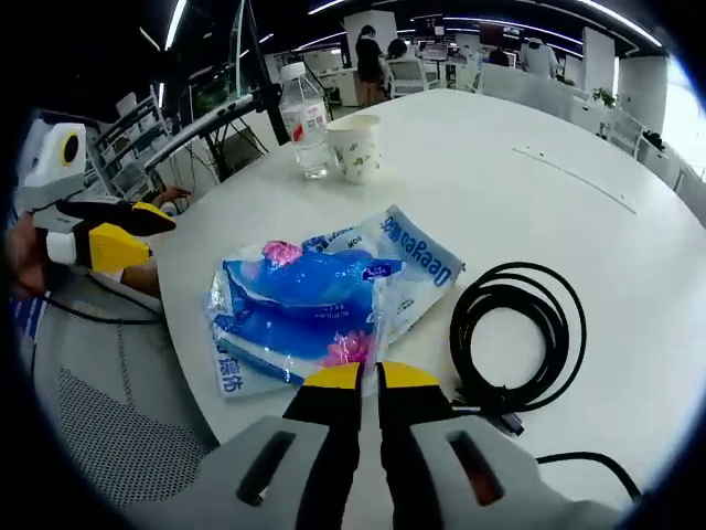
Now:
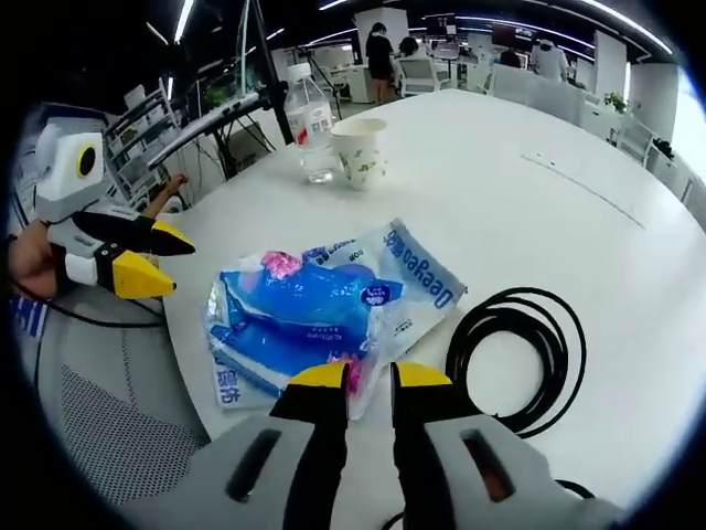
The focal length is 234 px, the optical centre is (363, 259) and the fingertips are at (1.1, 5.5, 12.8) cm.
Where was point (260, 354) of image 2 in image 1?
[266, 340]
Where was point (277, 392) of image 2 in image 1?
[285, 377]
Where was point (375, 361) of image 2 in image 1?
[380, 338]
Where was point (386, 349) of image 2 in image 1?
[391, 322]
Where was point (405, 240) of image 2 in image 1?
[402, 224]
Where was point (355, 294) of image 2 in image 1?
[357, 274]
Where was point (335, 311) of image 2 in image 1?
[340, 289]
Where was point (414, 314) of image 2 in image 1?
[415, 293]
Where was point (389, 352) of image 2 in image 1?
[394, 327]
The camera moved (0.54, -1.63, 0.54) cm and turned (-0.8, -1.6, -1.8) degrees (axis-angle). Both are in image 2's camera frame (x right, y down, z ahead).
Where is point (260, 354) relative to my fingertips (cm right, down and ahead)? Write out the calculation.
In image 1: (266, 340)
Lens distortion: too large to triangulate
Depth by eye: about 14.7 cm
Right of the camera: about -7.4 cm
Down from the camera: about 6.9 cm
Offset = (right, down, depth) - fingertips = (-7.4, 6.9, 14.7) - (1.1, 5.5, 12.8) = (-8.5, 1.4, 1.9) cm
Between the fingers? no
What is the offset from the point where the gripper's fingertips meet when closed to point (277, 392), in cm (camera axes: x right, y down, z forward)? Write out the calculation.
In image 1: (285, 377)
Lens distortion: too large to triangulate
Depth by eye: about 13.4 cm
Right of the camera: about -5.9 cm
Down from the camera: about 9.2 cm
Offset = (right, down, depth) - fingertips = (-5.9, 9.2, 13.4) - (1.1, 5.5, 12.8) = (-7.0, 3.7, 0.6) cm
Between the fingers? no
